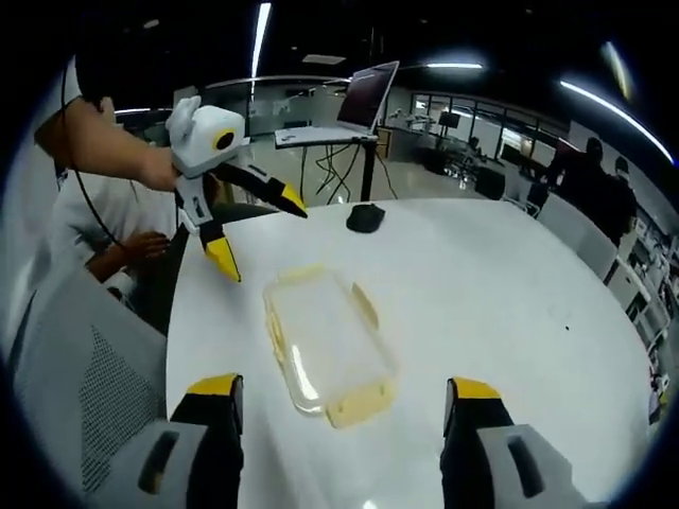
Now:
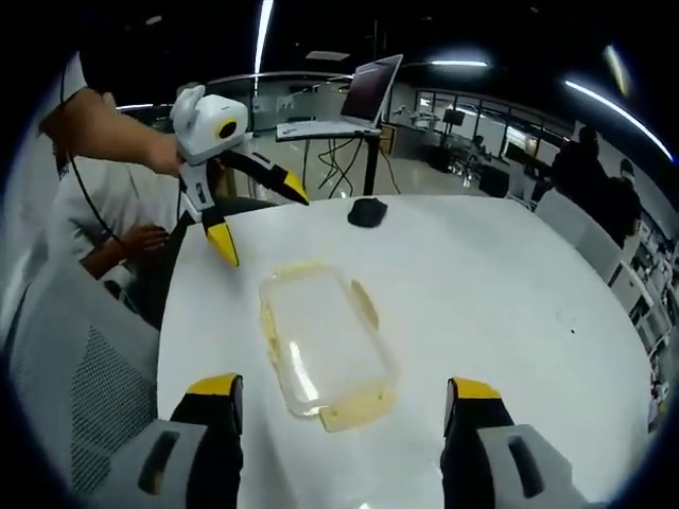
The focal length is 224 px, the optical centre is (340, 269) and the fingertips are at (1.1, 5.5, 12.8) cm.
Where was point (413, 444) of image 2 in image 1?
[414, 439]
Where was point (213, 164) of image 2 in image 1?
[209, 179]
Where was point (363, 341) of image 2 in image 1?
[363, 342]
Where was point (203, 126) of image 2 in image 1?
[199, 138]
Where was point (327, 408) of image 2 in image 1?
[333, 405]
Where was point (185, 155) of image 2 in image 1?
[181, 168]
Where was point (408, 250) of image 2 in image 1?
[406, 254]
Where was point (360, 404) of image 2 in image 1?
[364, 400]
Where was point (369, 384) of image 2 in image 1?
[370, 382]
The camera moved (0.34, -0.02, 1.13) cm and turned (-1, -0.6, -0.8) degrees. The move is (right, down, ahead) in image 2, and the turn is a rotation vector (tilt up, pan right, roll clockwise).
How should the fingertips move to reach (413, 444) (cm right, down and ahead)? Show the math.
Same point in image 1: (414, 439)
Lens distortion: too large to triangulate
Depth ≈ 14.1 cm
Right of the camera ≈ 6.2 cm
Down from the camera ≈ 15.1 cm
From the fingertips = (right, down, depth) − fingertips = (6.2, 15.1, 14.1) − (1.1, 5.5, 12.8) = (5.1, 9.6, 1.3) cm
Between the fingers? no
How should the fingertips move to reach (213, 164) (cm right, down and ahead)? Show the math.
Same point in image 1: (209, 179)
Lens distortion: too large to triangulate
Depth ≈ 22.4 cm
Right of the camera ≈ -15.8 cm
Down from the camera ≈ -13.1 cm
From the fingertips = (right, down, depth) − fingertips = (-15.8, -13.1, 22.4) − (1.1, 5.5, 12.8) = (-16.9, -18.6, 9.6) cm
Between the fingers? no
